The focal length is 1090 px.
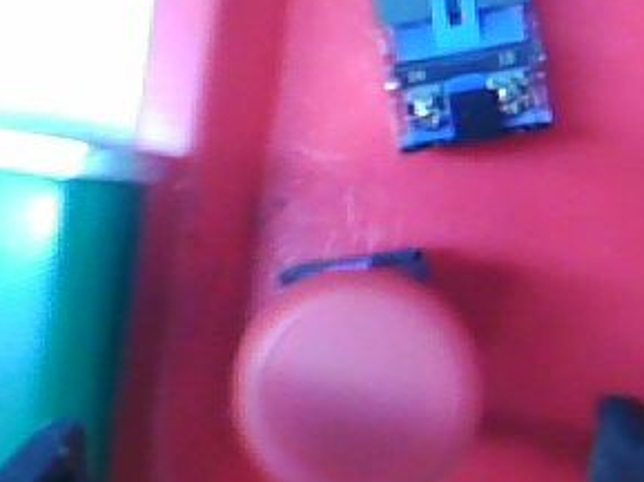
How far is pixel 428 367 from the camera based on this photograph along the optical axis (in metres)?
0.164

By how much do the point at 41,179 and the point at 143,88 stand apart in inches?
1.76

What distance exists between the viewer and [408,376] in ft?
0.539

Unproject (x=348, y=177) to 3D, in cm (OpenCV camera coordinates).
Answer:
(0.6, -1.4, 23.8)

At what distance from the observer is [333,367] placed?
16.5 cm

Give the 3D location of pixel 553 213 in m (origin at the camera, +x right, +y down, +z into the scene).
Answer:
(0.050, -0.006, 0.237)

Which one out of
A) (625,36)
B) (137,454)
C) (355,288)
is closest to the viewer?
(355,288)

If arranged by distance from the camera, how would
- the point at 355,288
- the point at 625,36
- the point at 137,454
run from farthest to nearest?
the point at 625,36 → the point at 137,454 → the point at 355,288

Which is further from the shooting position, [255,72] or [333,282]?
[255,72]

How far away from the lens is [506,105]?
8.09 inches

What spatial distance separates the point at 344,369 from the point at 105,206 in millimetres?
48

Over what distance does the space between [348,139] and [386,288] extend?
3.15 inches

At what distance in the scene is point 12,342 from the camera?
0.176 metres

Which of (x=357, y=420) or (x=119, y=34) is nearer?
(x=357, y=420)

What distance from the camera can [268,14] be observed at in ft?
0.759

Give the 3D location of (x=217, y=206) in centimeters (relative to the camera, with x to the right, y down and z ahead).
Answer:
(-2.1, -0.7, 22.3)

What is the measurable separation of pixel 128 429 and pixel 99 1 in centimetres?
9.5

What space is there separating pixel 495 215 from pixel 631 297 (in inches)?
1.34

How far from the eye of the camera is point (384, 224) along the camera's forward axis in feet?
0.782

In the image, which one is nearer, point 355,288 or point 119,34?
point 355,288

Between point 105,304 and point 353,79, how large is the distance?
0.272 feet

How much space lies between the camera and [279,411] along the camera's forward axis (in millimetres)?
166

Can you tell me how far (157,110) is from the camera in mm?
212
